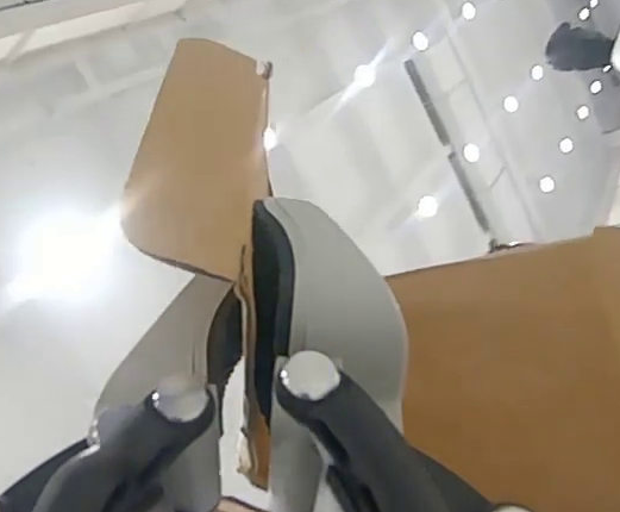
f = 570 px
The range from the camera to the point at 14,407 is 3.812 m.
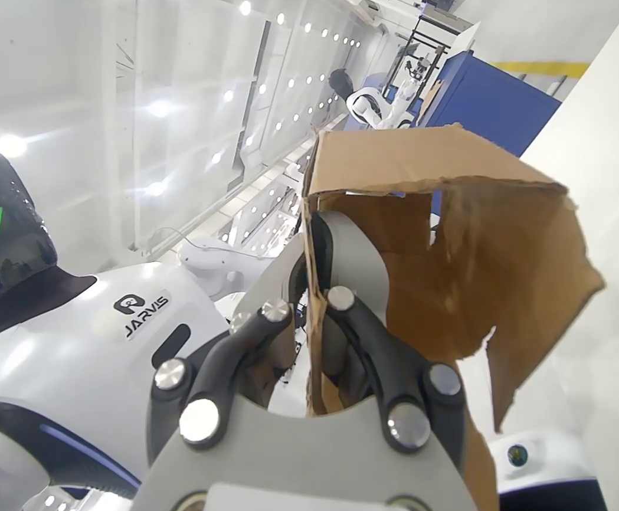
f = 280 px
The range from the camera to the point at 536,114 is 1.014 m.
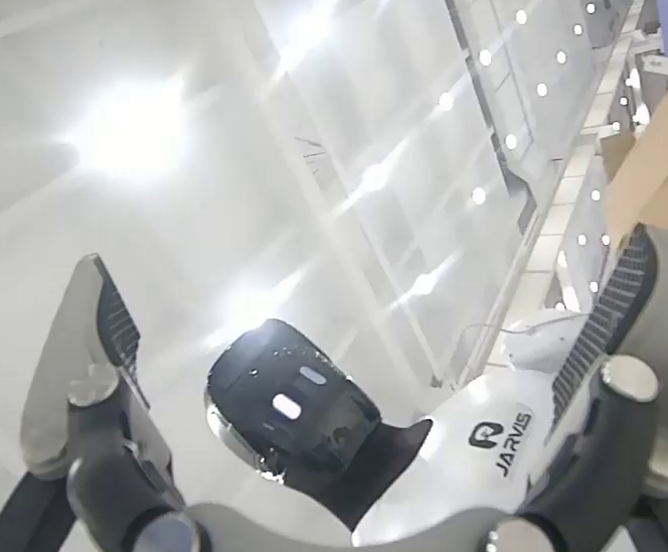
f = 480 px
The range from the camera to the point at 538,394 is 0.506 m.
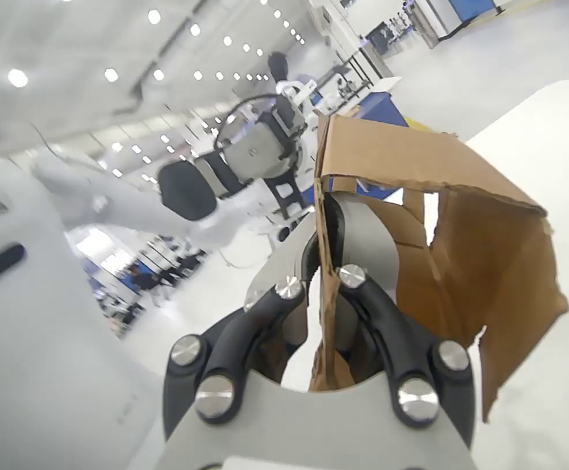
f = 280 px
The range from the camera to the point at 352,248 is 0.101 m.
